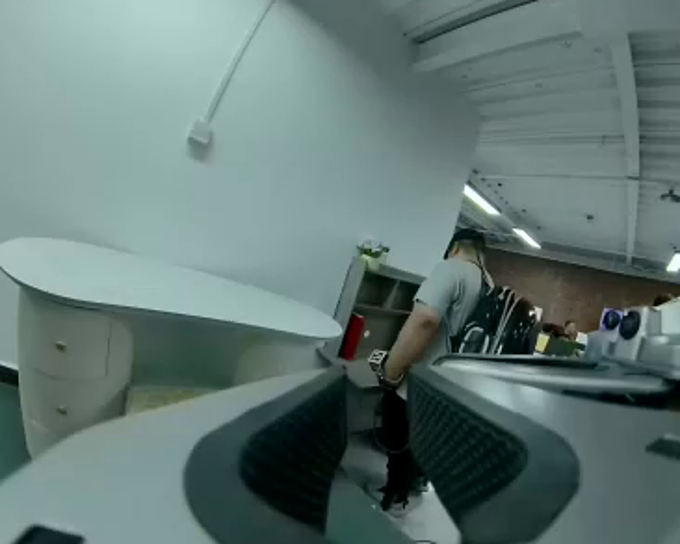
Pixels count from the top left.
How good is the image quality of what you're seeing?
The image is somewhat soft and low in resolution, with a cool greenish tint.
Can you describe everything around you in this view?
A dark two-jawed gripper with textured inner pads fills the foreground, and beyond it a person in a grey shirt and dark cap stands facing away, wearing a black backpack. To the left is a pale desk with a curved top and drawers against a plain wall, and near the person is a shelf unit with a plant on top and something red beside it. The right side opens into a larger room with a white beamed ceiling, strip lights and a brownish far wall.
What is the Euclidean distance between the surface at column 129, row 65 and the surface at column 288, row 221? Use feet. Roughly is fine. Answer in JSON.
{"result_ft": 3}
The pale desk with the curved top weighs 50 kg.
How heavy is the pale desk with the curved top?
50 kg
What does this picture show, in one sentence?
It shows a tilted, wide-angle view past a gripper's jaws of a person with a backpack standing near a pale curved desk and a shelf in a large indoor space.
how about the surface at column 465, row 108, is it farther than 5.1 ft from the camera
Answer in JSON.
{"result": true}
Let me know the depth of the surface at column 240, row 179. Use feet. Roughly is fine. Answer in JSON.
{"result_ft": 4}
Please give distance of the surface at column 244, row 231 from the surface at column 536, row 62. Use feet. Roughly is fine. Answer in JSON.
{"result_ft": 7}
